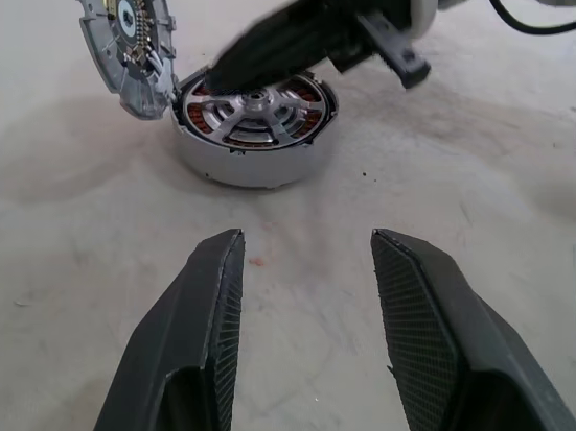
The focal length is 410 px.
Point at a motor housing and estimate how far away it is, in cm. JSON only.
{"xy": [250, 165], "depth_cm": 19.7}
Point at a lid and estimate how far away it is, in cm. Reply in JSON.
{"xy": [119, 28], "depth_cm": 14.5}
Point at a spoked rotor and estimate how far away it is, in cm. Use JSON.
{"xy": [250, 118], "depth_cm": 21.1}
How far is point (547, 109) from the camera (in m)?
0.276
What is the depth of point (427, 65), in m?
0.173
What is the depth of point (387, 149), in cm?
23.5
